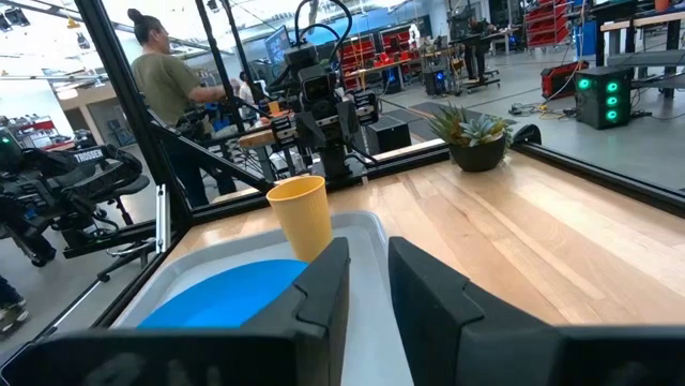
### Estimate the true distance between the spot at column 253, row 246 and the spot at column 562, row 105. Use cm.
Best guess: 436.4cm.

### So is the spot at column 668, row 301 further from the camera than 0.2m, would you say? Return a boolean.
True

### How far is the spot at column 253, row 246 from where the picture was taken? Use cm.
Depth: 59.0cm.

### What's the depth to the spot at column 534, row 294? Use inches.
Estimated at 13.7in.

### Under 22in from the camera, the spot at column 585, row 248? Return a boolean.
True

